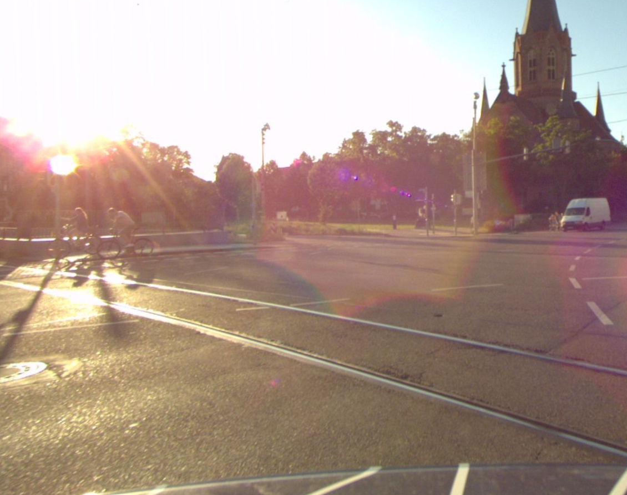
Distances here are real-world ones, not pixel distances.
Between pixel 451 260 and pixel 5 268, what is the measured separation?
14.5m

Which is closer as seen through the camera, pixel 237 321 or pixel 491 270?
pixel 237 321

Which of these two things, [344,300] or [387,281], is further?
[387,281]

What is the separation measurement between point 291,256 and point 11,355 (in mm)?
12440

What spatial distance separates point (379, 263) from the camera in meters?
16.1

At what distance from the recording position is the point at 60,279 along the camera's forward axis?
16.2 meters

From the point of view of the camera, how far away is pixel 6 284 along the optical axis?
618 inches

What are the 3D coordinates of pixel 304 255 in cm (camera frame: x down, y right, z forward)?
(28, -3, 1991)

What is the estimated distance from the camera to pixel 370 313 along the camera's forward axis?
8385 millimetres

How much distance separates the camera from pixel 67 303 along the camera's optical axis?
1194cm

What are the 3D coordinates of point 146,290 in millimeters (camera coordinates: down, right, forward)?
(896, -3378, 12896)

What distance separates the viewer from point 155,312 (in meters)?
9.90

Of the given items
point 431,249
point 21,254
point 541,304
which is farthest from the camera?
point 21,254

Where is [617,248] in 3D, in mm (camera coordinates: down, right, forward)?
(141, 12357, 18219)

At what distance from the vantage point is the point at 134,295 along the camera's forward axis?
40.1 feet

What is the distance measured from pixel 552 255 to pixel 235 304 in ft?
39.2

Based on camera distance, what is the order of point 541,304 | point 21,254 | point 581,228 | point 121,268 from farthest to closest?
1. point 581,228
2. point 21,254
3. point 121,268
4. point 541,304

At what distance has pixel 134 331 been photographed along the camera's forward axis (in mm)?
8549

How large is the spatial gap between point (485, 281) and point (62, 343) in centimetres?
743

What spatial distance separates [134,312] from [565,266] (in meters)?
10.3

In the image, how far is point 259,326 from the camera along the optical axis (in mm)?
8046

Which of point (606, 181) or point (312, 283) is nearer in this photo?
point (312, 283)

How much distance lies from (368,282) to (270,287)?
206cm
